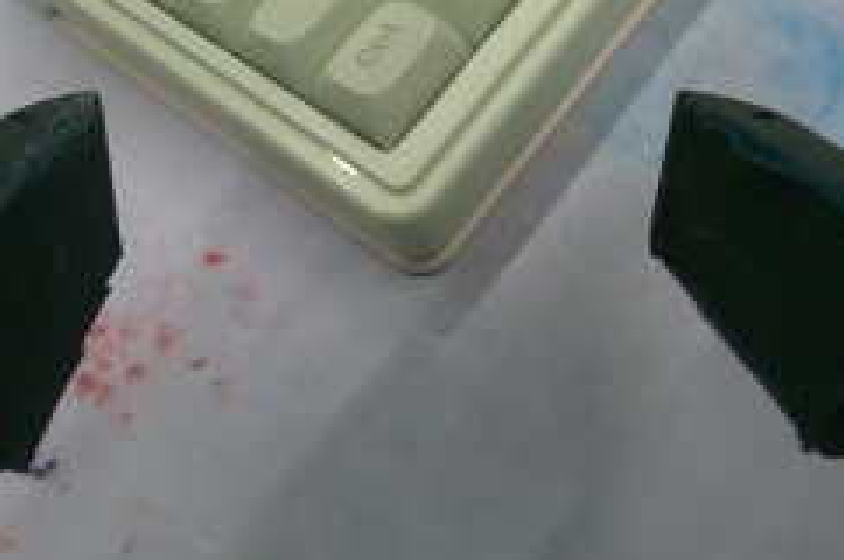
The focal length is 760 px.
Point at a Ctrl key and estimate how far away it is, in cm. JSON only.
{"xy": [390, 71], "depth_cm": 11.9}
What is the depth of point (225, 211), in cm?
15.3
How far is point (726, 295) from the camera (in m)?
0.090
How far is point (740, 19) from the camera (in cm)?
13.7
